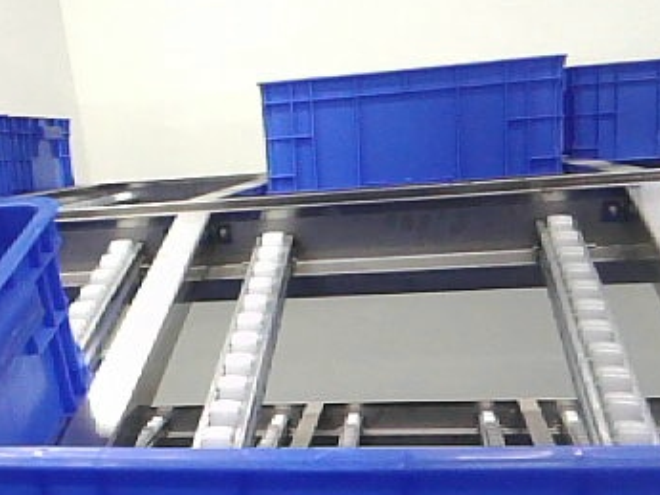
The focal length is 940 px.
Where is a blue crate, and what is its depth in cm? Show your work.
Location: (475, 121)
Opposite edges: (267, 138), (560, 113)
Size in the image = sqrt((560 - 267)^2 + (138 - 113)^2) = 294 px
True size: about 42.6 cm
Depth = focal length * true size / size in the image = 940 * 42.6 / 294 = 136.2 cm
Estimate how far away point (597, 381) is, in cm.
71.0
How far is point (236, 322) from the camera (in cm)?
90.0
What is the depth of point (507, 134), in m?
1.388
